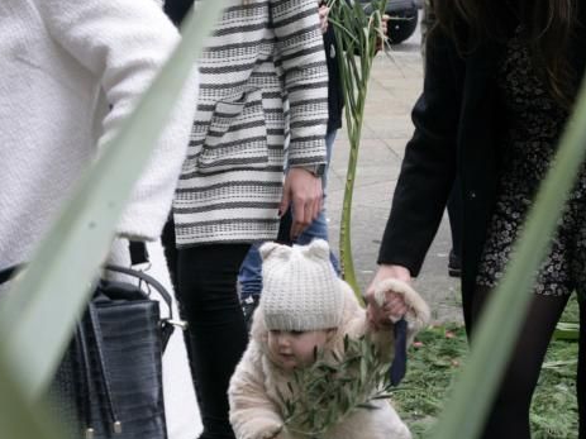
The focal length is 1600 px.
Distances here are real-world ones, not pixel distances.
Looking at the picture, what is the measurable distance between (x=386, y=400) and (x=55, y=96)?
126 cm

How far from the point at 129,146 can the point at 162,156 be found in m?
1.95

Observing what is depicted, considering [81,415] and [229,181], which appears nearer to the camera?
[81,415]

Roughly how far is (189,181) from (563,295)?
1.02 meters

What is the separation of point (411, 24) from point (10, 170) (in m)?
8.09

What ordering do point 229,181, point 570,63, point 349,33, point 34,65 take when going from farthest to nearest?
point 349,33, point 229,181, point 570,63, point 34,65

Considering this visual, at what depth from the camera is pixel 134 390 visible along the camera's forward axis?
2.72 m

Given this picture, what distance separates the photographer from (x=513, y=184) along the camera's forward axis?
3.37 metres

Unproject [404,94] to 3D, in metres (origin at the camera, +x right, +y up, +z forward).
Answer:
(0.92, 1.03, 13.14)

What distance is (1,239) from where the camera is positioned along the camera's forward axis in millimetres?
2548

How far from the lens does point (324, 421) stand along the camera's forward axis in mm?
3387

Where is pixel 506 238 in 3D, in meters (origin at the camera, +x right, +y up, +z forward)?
(0.45, -0.04, 3.37)

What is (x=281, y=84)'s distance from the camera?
4.06 meters

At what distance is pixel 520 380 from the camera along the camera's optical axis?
3346 millimetres

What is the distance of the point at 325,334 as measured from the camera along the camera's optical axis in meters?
3.44

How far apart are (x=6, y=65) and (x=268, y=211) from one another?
1.49 m

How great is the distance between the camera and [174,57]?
596 millimetres

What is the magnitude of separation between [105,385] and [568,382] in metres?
3.04

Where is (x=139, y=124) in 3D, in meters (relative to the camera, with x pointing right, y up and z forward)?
(-0.06, 0.04, 0.60)

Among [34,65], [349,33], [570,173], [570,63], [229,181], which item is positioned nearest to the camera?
[570,173]

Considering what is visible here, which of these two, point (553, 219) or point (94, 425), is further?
point (94, 425)

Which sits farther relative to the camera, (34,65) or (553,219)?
(34,65)

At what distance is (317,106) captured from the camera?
158 inches
